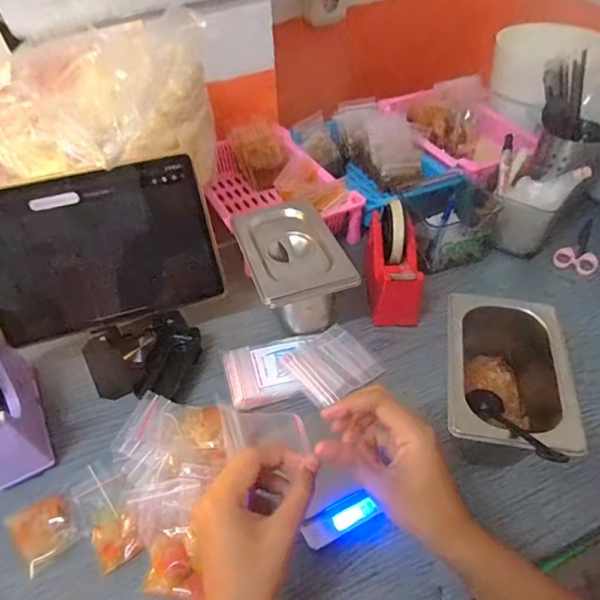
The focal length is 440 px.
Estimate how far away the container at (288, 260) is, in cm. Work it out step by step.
Opposite edges: (251, 211), (328, 328)
Actual size across the line of sight ≈ 17.8 cm
Size in pixels = sqrt((328 - 251)^2 + (328 - 211)^2) = 140 px
Depth = focal length * actual size / size in pixels = 440 * 17.8 / 140 = 55.9 cm
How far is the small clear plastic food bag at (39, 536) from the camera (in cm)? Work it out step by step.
Opposite edges: (14, 548), (78, 514)
Actual size across the line of sight ≈ 7.0 cm
Size in pixels = sqrt((78 - 14)^2 + (548 - 514)^2) = 72 px
Depth = focal length * actual size / size in pixels = 440 * 7.0 / 72 = 42.8 cm
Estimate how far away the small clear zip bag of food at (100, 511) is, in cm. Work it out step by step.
Opposite edges: (87, 465), (124, 564)
Actual size across the line of sight ≈ 10.5 cm
Size in pixels = sqrt((124 - 87)^2 + (564 - 465)^2) = 106 px
Depth = focal length * actual size / size in pixels = 440 * 10.5 / 106 = 43.6 cm
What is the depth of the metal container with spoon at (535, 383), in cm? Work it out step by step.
Opposite edges: (518, 300), (518, 449)
Actual size across the line of sight ≈ 15.6 cm
Size in pixels = 449 - 300 = 149 px
Depth = focal length * actual size / size in pixels = 440 * 15.6 / 149 = 46.1 cm
